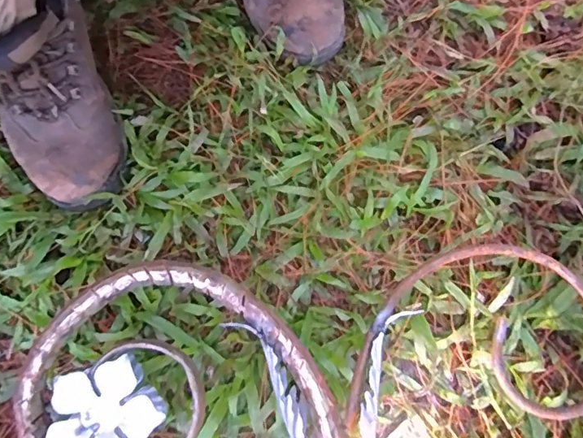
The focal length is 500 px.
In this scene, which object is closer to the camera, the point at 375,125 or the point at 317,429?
the point at 317,429

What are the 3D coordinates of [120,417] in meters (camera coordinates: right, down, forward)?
(-0.123, 0.142, 0.374)

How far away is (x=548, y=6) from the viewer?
55.1 cm

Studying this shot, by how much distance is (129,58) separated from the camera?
0.546 metres

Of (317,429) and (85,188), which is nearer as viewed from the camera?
(317,429)

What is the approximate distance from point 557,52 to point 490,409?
385 mm

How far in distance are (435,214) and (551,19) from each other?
10.52 inches

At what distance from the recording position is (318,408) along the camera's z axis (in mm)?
382

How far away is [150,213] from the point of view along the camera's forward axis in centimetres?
49.4

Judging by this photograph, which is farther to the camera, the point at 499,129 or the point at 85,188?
the point at 499,129

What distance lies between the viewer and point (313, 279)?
1.640 ft

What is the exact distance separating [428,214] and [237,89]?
23.8 centimetres

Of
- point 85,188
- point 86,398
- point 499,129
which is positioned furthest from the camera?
point 499,129

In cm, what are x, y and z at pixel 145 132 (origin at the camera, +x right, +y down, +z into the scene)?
(-15.1, -9.0, 51.4)

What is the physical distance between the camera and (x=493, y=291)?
49.4cm

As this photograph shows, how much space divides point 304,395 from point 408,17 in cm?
41.9

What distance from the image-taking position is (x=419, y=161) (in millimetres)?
524

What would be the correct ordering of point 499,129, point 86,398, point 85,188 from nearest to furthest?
point 86,398 < point 85,188 < point 499,129

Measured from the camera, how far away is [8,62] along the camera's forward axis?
0.385 meters

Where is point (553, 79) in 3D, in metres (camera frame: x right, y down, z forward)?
(0.294, -0.158, 0.552)

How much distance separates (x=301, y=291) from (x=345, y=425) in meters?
0.139

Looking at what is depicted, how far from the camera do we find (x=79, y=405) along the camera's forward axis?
372 millimetres

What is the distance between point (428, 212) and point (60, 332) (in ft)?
1.133
